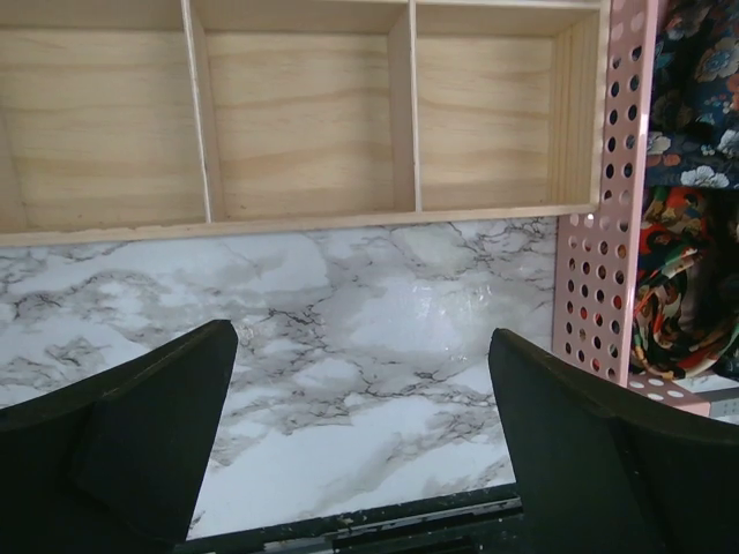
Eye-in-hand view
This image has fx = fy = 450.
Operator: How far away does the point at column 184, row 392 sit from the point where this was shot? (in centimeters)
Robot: 11.3 cm
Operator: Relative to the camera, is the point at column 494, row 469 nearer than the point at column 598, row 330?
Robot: no
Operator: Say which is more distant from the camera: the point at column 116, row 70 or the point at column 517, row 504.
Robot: the point at column 517, row 504
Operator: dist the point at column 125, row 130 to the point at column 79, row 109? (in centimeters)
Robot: 2.5 cm
